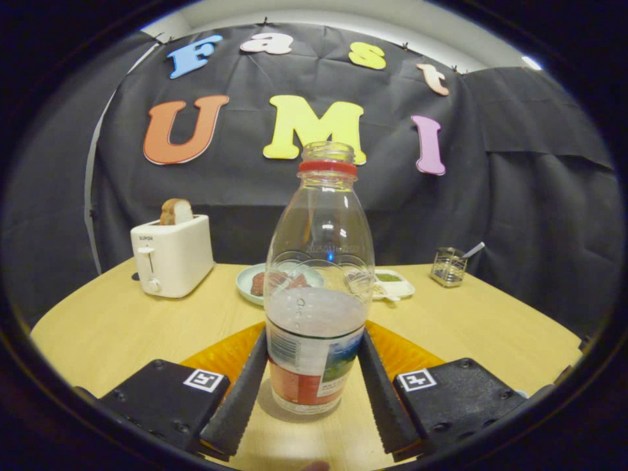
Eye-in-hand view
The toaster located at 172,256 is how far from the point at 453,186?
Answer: Looks like 106.3 cm.
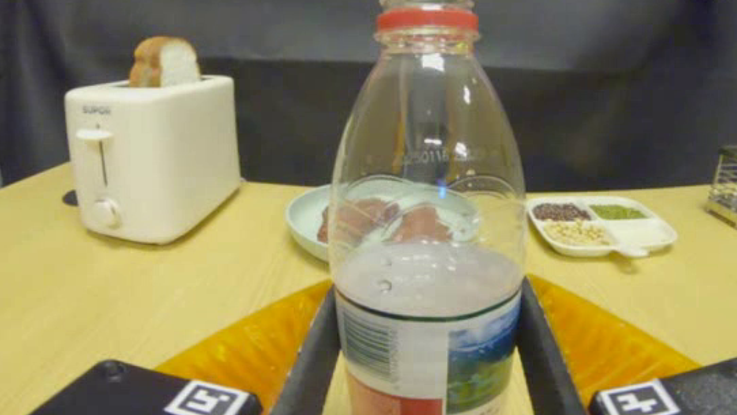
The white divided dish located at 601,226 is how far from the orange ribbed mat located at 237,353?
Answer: Looks like 45.5 cm.
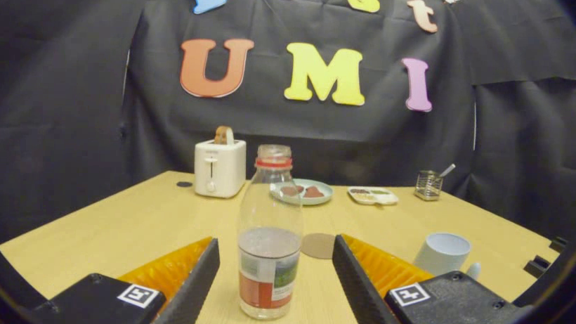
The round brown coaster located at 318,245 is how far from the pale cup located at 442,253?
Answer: Looks like 24.6 cm.
